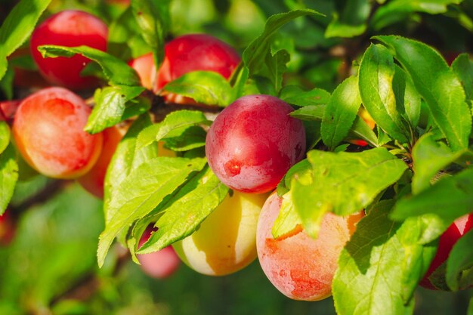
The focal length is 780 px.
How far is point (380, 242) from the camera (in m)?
0.292
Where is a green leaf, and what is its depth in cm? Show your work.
Position in the image: (435, 87)
Edge pixels: (400, 37), (467, 146)
Apparent size = √((467 - 400)² + (146 - 37)²) = 128 px
Real size ≈ 4.8 cm
Distance from the camera = focal length · real size / apparent size = 780 · 4.8 / 128 = 29.2 cm
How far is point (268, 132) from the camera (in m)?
0.309
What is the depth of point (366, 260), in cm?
29.1
